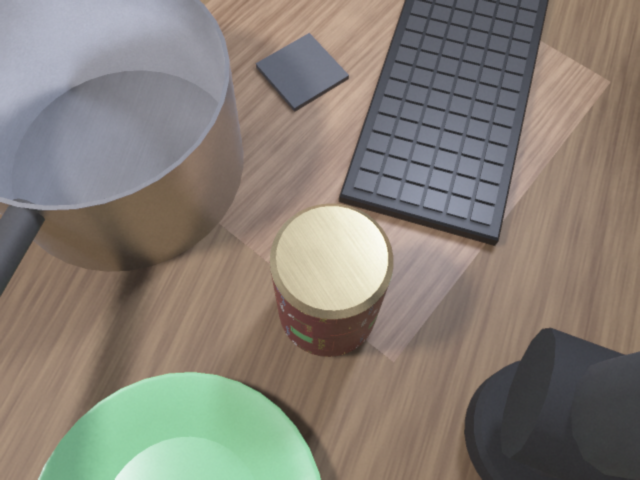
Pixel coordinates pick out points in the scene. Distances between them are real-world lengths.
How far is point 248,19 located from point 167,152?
16.1cm

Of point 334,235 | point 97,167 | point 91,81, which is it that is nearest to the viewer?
point 334,235

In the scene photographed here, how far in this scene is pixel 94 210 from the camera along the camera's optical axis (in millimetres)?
362

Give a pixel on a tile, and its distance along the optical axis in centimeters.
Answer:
[302, 72], 53.1 centimeters

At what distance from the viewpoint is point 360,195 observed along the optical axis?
474mm

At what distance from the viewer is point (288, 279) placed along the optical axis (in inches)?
13.55

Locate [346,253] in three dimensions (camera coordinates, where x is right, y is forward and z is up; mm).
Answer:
(16, 351, -8)

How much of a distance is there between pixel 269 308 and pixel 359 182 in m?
0.123

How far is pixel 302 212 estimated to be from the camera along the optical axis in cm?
36.3

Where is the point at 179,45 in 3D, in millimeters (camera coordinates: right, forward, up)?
(-116, 488, 160)

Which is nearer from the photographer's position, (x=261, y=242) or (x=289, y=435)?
(x=289, y=435)

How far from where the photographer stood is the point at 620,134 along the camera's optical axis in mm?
517

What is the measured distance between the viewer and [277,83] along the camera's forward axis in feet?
1.726

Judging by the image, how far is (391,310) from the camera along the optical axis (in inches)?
17.78

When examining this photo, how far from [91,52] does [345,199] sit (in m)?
0.250

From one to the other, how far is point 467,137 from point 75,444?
376 mm

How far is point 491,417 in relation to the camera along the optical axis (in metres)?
0.388

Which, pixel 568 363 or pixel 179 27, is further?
pixel 179 27
